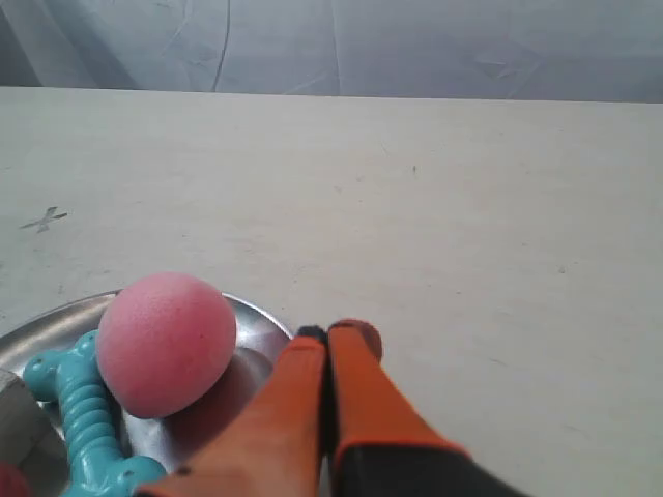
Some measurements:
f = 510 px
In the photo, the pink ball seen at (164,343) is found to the left of the gripper.
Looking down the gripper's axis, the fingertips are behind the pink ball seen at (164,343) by 133 mm.
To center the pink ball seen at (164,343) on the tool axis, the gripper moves 86 mm to the left and 81 mm down.
